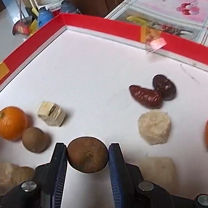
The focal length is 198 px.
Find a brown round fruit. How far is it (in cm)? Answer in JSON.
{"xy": [88, 159], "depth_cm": 11.5}
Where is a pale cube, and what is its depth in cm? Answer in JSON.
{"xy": [52, 114], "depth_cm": 16.3}
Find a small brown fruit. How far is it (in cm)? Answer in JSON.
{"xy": [35, 140], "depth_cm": 15.7}
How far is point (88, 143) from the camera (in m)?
0.118
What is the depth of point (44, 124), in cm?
18.7
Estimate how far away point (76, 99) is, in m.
0.196
